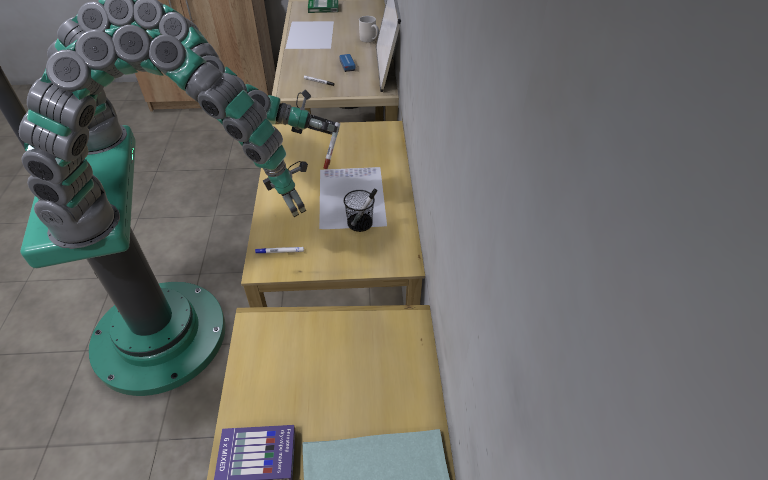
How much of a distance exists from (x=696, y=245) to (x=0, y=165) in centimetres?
367.1

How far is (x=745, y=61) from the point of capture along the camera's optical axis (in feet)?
0.769

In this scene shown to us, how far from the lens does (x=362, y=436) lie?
3.713ft

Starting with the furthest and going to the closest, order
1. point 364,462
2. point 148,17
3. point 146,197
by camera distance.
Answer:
point 146,197 > point 148,17 > point 364,462

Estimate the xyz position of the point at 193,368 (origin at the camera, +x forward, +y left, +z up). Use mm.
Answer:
(2034, 756, -510)

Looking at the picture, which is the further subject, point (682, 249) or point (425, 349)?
point (425, 349)

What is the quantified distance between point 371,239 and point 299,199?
0.266 metres

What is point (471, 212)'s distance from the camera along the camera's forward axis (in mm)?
825

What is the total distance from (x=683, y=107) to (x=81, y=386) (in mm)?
2309

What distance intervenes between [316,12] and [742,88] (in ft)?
8.853

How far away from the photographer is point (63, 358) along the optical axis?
2.115 metres

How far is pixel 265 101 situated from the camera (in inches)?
56.22

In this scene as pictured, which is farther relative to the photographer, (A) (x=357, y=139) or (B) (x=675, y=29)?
(A) (x=357, y=139)

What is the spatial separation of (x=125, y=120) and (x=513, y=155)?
3371 millimetres

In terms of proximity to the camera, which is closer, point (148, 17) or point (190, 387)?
point (148, 17)

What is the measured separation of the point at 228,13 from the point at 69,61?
2070 millimetres

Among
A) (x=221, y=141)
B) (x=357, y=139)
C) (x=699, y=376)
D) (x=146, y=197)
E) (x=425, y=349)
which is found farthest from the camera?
(x=221, y=141)

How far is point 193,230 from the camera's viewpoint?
2.636 meters

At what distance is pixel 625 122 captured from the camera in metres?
0.341

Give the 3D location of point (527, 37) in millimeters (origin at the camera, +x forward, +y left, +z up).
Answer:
(527, -148, 208)

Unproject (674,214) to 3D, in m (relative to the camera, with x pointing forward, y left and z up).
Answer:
(0.292, -0.166, 0.015)

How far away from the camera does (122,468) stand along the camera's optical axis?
181.0cm

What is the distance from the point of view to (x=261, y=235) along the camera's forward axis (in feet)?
5.130
